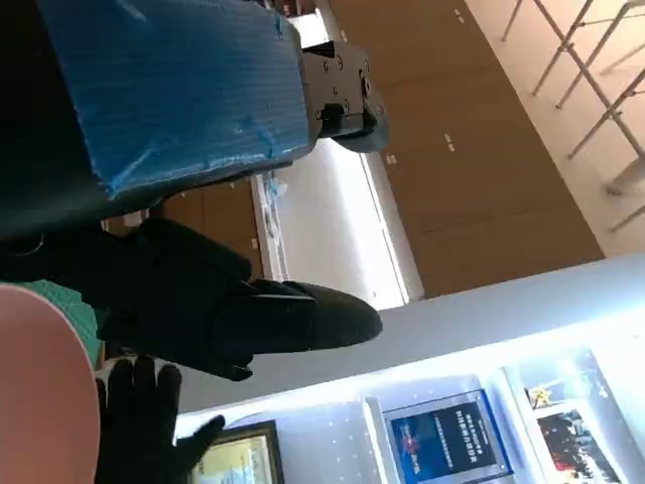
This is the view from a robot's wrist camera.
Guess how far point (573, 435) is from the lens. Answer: Approximately 1078 millimetres
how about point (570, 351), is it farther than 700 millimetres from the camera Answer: Yes
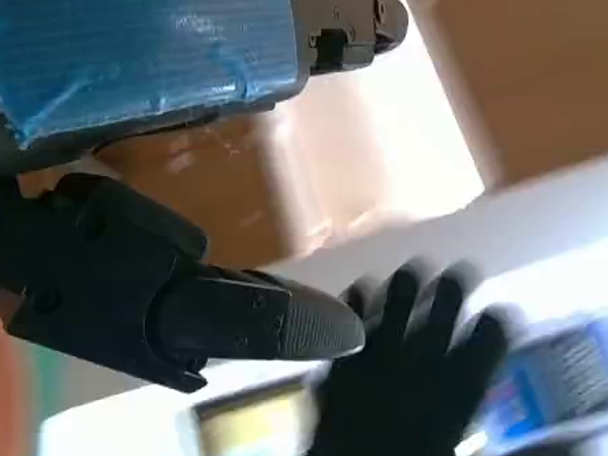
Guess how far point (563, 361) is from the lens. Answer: Approximately 1072 millimetres
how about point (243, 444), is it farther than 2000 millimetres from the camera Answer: No
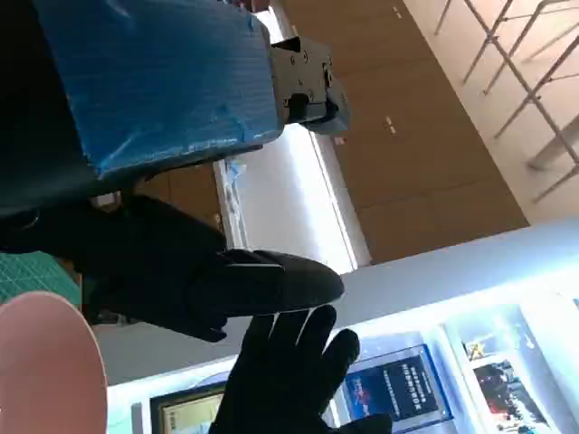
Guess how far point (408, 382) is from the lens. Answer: Approximately 1113 millimetres
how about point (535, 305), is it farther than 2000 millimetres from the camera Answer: No
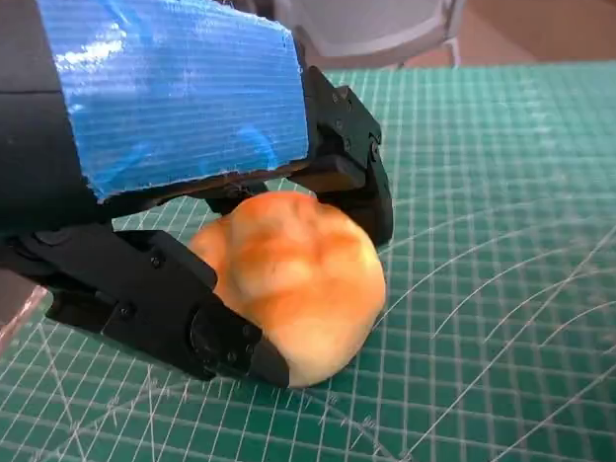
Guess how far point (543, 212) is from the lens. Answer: Approximately 187 millimetres
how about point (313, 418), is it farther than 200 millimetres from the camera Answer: No
